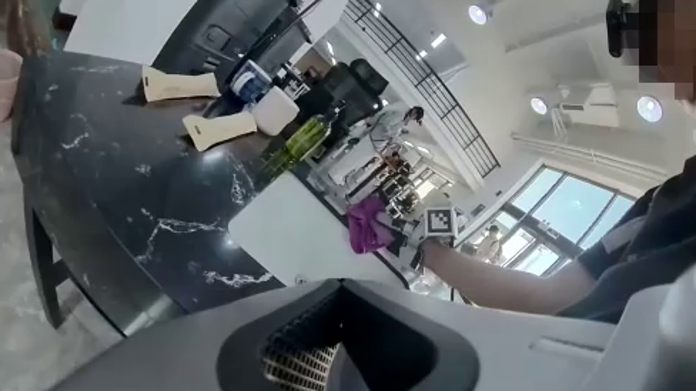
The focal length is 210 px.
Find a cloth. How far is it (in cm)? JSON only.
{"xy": [367, 226], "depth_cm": 51.9}
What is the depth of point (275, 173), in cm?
39.8
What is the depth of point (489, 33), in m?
4.006
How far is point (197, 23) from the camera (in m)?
0.770
